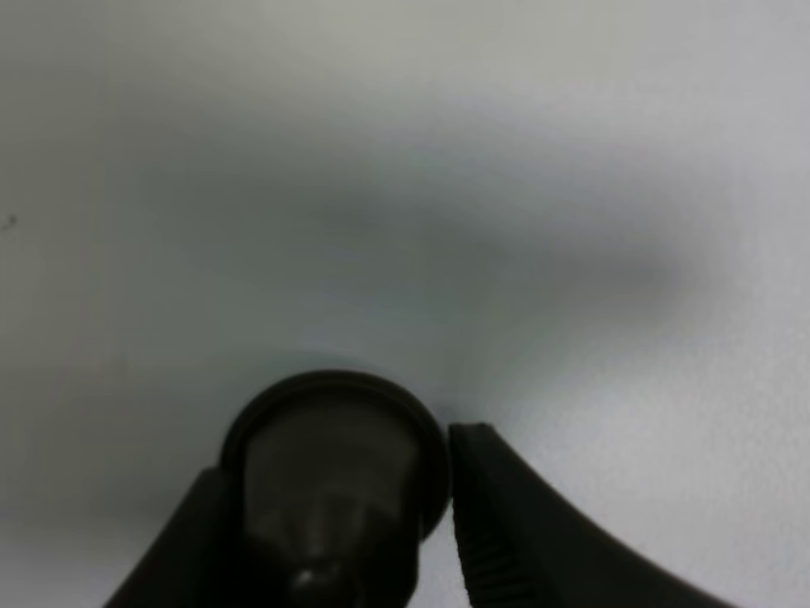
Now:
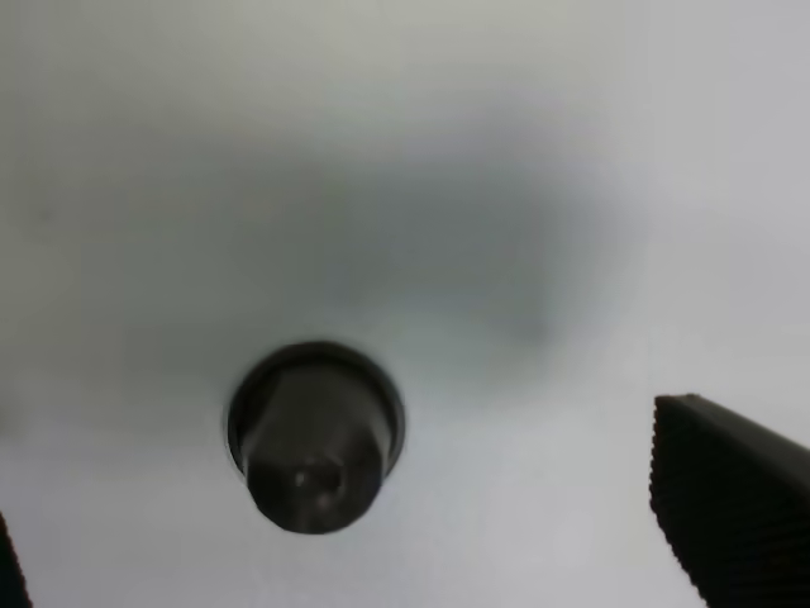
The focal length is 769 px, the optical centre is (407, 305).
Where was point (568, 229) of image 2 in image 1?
[616, 247]
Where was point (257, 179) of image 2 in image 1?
[257, 195]
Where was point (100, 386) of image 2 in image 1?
[83, 434]
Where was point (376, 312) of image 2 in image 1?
[395, 344]
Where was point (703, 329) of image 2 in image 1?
[771, 359]
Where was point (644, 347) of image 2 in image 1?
[704, 380]
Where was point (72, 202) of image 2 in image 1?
[47, 225]
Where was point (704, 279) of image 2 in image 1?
[773, 301]
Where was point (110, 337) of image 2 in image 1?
[93, 378]
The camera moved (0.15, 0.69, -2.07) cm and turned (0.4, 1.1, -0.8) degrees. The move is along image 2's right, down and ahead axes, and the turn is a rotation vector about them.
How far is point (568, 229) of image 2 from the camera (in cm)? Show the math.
Match in image 1: (616, 247)
Lens distortion: small
Without the rotation = (616, 247) rotated by (-0.4, -1.1, 0.8) degrees = (601, 255)
Shift in x = 601 - 568 = 33 px
Pixels from centre = 601 - 407 = 194 px
Depth = (focal length * move right - pixels from centre * move ahead) / shift = (769 * 0.15 - 194 * (-2.07)) / 33 = (115.35 - (-401.58)) / 33 = 516.93 / 33 = 15.7 cm
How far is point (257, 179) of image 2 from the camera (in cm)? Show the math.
Match in image 1: (257, 195)
Lens distortion: small
Without the rotation = (257, 195) rotated by (-0.4, -1.1, 0.8) degrees = (243, 198)
Shift in y = 198 - 179 = 19 px
Pixels from centre = 198 - 305 = -107 px
Depth = (focal length * move down - pixels from centre * move ahead) / shift = (769 * 0.69 - (-107) * (-2.07)) / 19 = (530.61 - 221.49) / 19 = 309.12 / 19 = 16.3 cm
